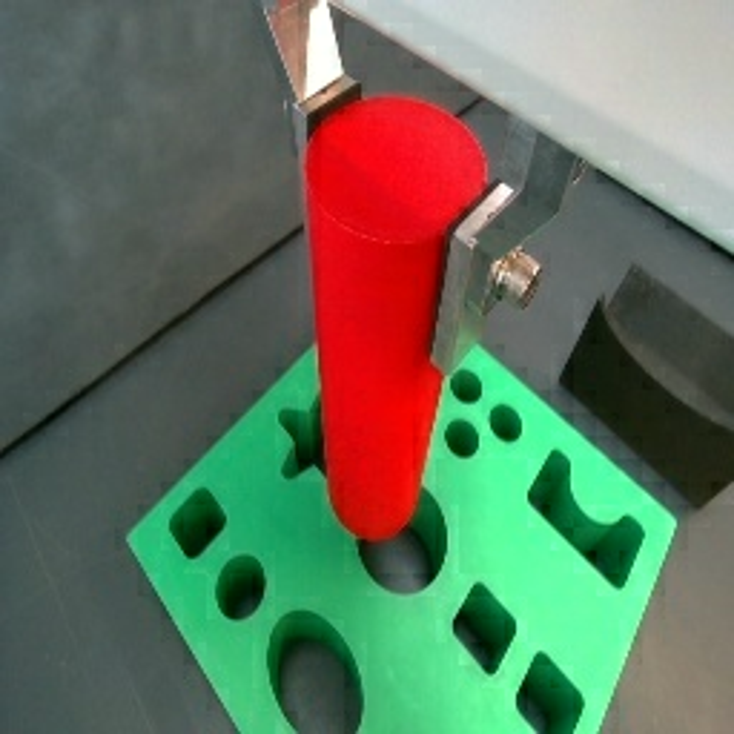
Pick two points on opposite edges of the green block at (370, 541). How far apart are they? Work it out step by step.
Real size ≈ 30.9 cm
Opposite edges: (130, 541), (669, 541)
Size in the image = 669 − 130 = 539 px
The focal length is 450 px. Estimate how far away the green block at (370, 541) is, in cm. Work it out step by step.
Depth = focal length × real size ÷ size in the image = 450 × 30.9 ÷ 539 = 25.8 cm
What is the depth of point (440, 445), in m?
0.283
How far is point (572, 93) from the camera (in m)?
0.065
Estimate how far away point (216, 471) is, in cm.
27.1
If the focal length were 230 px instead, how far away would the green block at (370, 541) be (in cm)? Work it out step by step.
Depth = focal length × real size ÷ size in the image = 230 × 30.9 ÷ 539 = 13.2 cm
